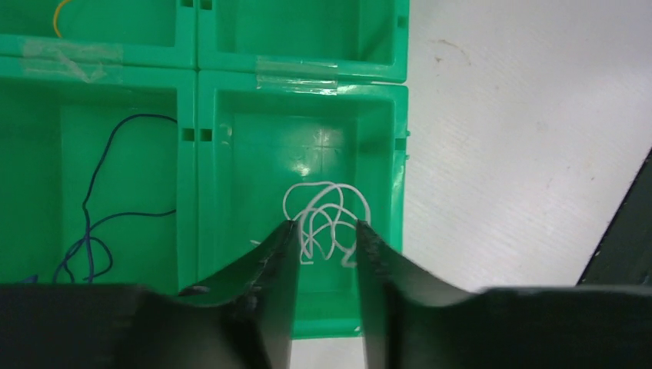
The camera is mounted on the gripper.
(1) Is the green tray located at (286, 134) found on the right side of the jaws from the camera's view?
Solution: No.
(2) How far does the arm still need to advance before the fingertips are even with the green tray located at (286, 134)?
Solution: Around 4.7 inches.
